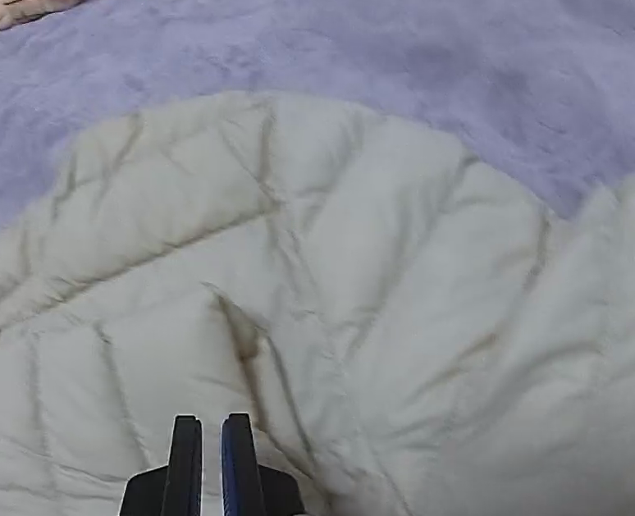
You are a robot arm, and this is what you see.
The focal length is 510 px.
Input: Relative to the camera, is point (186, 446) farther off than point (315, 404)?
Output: no
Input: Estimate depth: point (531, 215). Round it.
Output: 17 centimeters
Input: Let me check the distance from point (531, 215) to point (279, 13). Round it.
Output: 19 centimeters
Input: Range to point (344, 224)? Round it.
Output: 18 centimeters
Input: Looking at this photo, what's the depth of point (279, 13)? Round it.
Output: 27 centimeters
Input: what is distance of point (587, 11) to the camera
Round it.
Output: 21 centimeters
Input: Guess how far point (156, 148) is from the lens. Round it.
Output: 20 centimeters
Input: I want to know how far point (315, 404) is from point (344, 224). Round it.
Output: 6 centimeters
